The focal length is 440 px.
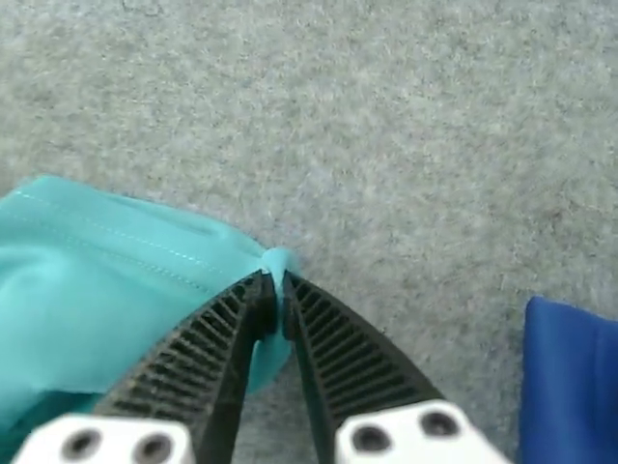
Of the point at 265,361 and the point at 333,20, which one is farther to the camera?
the point at 333,20

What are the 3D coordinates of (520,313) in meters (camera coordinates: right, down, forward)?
(0.073, 0.029, 0.148)

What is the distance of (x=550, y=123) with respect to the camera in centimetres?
17.2

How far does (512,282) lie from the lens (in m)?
0.151

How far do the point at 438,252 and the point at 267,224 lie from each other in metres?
0.060

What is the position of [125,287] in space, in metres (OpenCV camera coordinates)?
(-0.055, 0.019, 0.136)

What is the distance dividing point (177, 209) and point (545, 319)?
12.0 cm

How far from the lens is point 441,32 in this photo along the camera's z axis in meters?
0.181

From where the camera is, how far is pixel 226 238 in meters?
0.143

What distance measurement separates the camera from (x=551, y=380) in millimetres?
124

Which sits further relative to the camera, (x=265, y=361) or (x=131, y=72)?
(x=131, y=72)

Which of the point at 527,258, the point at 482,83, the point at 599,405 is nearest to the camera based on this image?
the point at 599,405

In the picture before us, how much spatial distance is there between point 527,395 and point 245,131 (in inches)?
4.91

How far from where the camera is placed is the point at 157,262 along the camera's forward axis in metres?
0.139

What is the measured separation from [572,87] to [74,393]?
0.684 feet

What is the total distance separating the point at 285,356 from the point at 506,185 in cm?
10.1

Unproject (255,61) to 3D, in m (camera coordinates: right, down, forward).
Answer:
(-0.018, -0.064, 0.170)

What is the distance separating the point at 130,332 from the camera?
13.1cm

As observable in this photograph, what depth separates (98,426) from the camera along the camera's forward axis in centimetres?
7.5

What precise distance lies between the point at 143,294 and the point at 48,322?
27 millimetres

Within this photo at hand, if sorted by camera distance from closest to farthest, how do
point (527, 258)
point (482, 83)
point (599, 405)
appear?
1. point (599, 405)
2. point (527, 258)
3. point (482, 83)

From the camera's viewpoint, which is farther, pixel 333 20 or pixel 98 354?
pixel 333 20

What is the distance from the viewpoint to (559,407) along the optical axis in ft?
0.397
